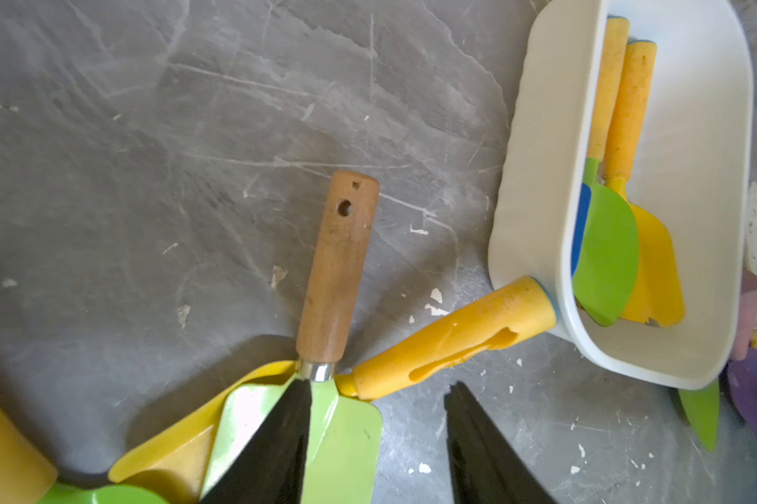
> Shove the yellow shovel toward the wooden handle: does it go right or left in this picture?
left
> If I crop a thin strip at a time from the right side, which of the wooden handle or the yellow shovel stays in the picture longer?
the wooden handle
